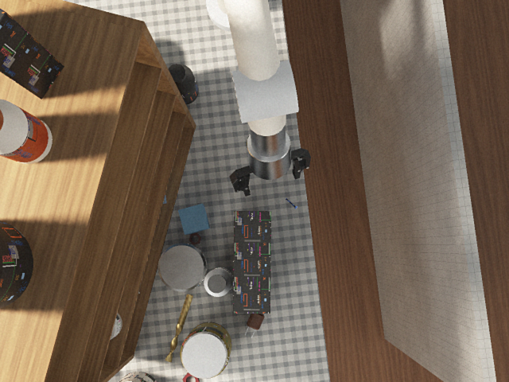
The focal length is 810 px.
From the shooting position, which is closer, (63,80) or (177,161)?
(63,80)

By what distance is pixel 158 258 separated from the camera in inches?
56.89

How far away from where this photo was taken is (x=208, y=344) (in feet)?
4.25

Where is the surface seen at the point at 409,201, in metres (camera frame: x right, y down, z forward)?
(0.331, 0.023, 1.727)

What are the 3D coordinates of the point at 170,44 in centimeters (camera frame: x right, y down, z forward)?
(-15.3, -26.6, 148.0)

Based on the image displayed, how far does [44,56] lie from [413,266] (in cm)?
121.8

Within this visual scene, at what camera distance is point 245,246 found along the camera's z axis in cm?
123.4

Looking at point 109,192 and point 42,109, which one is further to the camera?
point 109,192

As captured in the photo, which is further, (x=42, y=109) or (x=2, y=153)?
(x=42, y=109)

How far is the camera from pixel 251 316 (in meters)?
1.42

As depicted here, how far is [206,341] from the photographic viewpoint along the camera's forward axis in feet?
4.25

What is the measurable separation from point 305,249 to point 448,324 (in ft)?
1.01

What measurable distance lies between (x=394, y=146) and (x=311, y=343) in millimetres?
572

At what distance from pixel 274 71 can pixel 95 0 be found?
538 millimetres

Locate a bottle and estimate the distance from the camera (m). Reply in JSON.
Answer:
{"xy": [184, 82], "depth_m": 1.343}

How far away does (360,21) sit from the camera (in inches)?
82.08

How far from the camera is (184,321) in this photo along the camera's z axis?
1437mm

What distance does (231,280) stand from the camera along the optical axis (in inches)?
53.26
